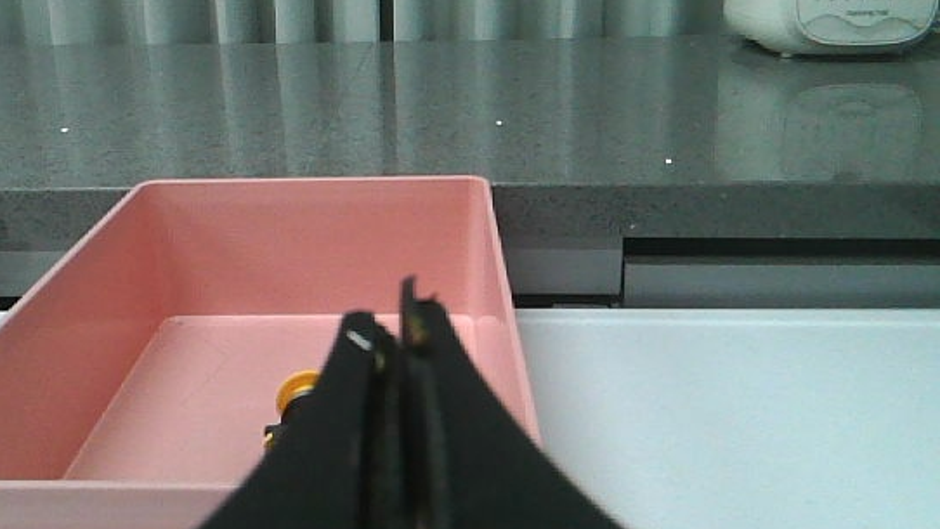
Q1. Still short of the pink tray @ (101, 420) after the jaws advance 200 millimetres straight ahead?
A1. yep

Q2. In the left-right direction, how far is the pink tray from the fingers, in millimetres? Count left as positive.
A2. 164

Q3. which way in the cam pic up or down so the jaws face the pink tray
A3. down

